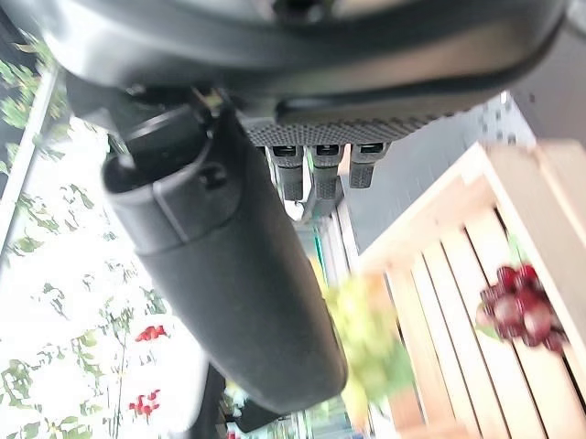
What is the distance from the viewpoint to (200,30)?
43 millimetres

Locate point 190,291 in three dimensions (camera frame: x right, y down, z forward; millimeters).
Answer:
(-23, 15, 63)

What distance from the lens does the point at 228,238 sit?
0.197 ft

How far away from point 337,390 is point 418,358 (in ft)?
1.943

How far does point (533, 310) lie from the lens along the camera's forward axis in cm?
27.9

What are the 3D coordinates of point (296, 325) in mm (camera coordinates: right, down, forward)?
(1, 27, 75)

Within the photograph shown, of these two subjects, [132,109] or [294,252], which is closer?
[132,109]

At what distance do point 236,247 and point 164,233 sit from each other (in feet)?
0.049

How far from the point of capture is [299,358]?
0.264 ft

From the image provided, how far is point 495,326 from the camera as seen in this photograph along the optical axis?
1.076 ft

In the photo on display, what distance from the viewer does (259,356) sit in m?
0.075

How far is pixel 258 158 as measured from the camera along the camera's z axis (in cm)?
6.4

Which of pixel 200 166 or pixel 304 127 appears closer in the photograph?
pixel 200 166

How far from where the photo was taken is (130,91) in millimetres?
52

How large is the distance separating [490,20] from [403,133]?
0.131ft

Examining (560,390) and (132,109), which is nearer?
(132,109)

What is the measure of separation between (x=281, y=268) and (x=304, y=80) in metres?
0.042

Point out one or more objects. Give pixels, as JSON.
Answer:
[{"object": "red grapes", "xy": [517, 312]}]
